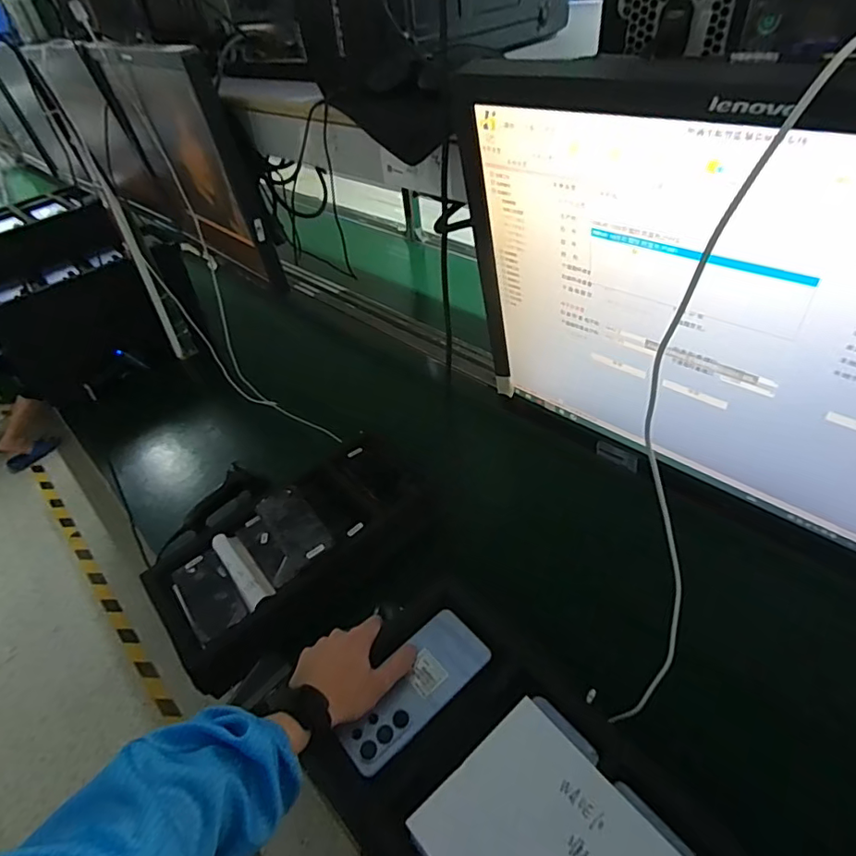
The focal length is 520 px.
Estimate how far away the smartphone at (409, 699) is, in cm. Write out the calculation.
Edge pixels: (469, 629), (346, 754)
Real size across the line of sight: about 17.9 cm
Size in pixels = sqrt((469 - 346)^2 + (754 - 629)^2) = 175 px
Distance = focal length * real size / size in pixels = 520 * 17.9 / 175 = 53.2 cm
